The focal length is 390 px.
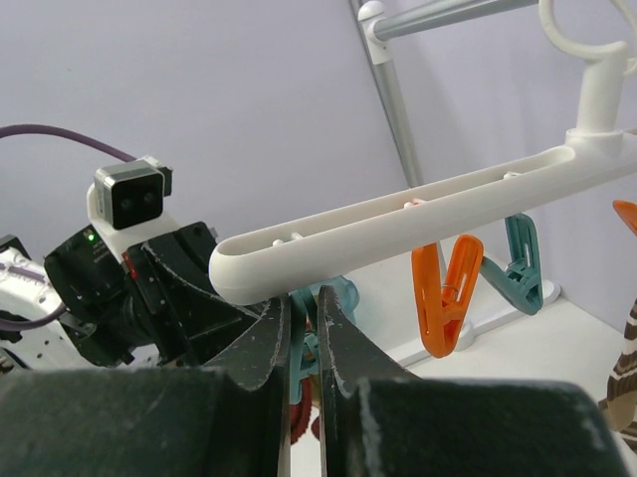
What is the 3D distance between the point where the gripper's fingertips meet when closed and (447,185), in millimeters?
71

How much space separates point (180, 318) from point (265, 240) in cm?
15.3

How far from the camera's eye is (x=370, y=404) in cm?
3.3

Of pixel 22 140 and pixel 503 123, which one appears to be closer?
pixel 503 123

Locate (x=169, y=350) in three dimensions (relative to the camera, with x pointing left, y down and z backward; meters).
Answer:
(0.103, 0.075, -0.268)

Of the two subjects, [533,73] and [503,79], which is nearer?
[533,73]

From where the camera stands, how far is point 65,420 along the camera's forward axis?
0.032 metres

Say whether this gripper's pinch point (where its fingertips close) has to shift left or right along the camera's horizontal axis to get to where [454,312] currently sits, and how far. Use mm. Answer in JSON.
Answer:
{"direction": "right", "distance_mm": 64}

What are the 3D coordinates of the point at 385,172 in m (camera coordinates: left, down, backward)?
(-0.166, -0.172, -0.965)

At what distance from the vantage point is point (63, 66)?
0.725 metres

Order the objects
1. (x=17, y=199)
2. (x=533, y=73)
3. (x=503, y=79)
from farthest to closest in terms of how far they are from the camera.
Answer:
1. (x=17, y=199)
2. (x=503, y=79)
3. (x=533, y=73)

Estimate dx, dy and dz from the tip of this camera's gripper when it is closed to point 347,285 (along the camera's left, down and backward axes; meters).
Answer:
(-0.062, 0.066, -0.620)

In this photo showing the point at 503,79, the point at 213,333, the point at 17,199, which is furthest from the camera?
the point at 17,199

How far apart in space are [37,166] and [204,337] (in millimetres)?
737

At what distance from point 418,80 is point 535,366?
21.58 inches

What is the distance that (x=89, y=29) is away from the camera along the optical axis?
0.713 metres

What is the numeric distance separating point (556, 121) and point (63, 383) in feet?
1.923

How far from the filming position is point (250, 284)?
0.124 meters

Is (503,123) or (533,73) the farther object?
(503,123)

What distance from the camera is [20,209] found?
793 mm

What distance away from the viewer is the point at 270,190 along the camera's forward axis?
0.910m

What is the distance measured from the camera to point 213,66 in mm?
786

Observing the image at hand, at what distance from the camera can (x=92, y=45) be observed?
0.723 metres

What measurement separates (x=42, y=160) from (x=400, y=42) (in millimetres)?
747

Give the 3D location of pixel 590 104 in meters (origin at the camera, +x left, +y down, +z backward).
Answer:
(-0.123, -0.062, -0.175)

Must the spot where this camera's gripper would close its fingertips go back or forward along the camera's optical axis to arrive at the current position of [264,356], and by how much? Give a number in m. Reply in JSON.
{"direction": "back", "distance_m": 0.066}

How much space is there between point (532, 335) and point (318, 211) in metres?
0.534
